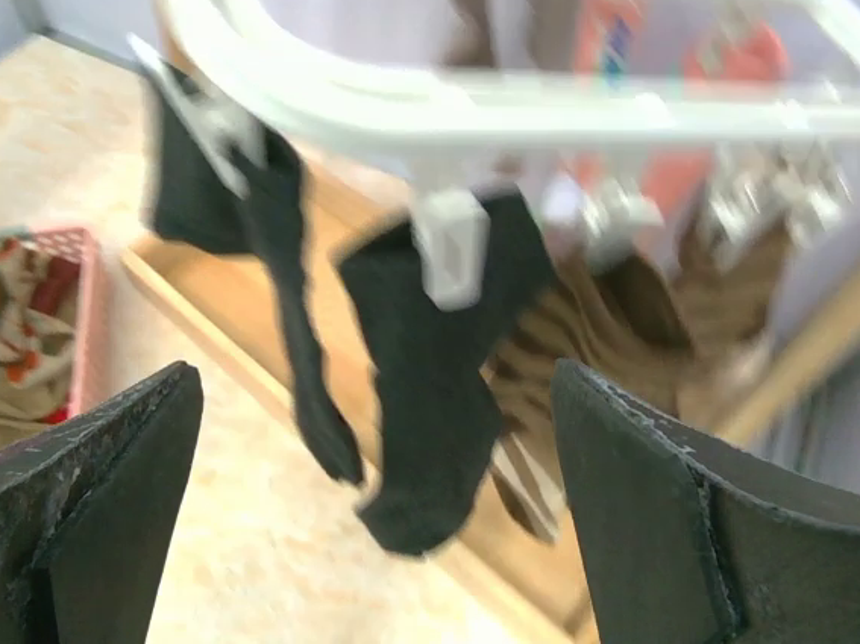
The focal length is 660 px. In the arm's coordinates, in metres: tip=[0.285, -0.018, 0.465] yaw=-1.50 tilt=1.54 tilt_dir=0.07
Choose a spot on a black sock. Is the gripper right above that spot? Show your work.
Black sock: pixel (431, 344)
Where the gripper would land: below the image
Error right in the image: about 0.021 m
Error up in the image: about 0.057 m
Image right, in the arm's axes = (cos(yaw), sin(yaw)) = (cos(-1.50), sin(-1.50)) = (0.071, -0.997)
Image up, in the arm's axes = (-sin(yaw), cos(yaw)) = (0.997, 0.071)
Move = error right * image right + error up * image up = 0.021 * (0.071, -0.997) + 0.057 * (0.997, 0.071) = (0.058, -0.017) m
New position = tip + move = (0.285, -0.018) + (0.058, -0.017) = (0.343, -0.035) m
Distance to move = sqrt(0.058^2 + (-0.017)^2) = 0.060 m
Lined up (within 0.02 m)? 0.060 >= 0.02, so no
